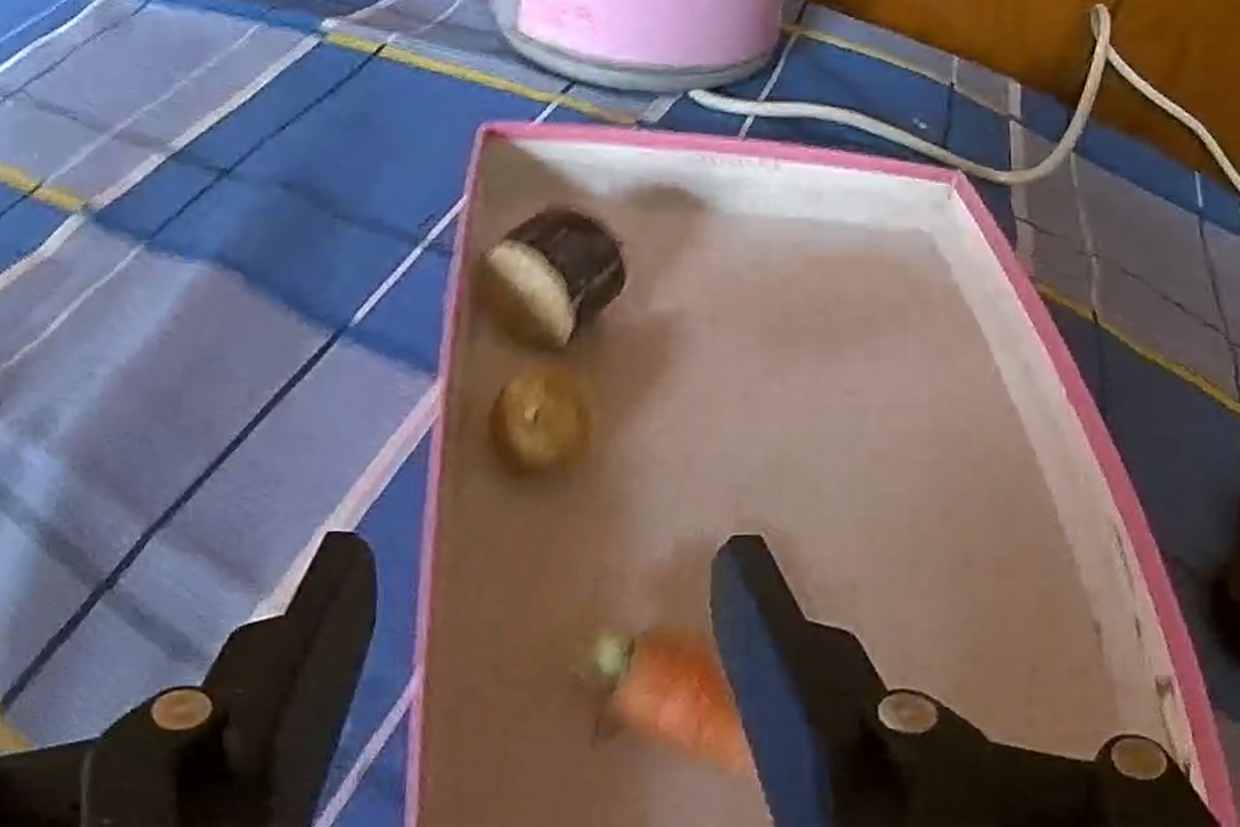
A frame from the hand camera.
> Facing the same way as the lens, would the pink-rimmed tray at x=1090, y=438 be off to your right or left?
Right.
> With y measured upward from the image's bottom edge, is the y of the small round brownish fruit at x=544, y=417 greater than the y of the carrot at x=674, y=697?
Yes.
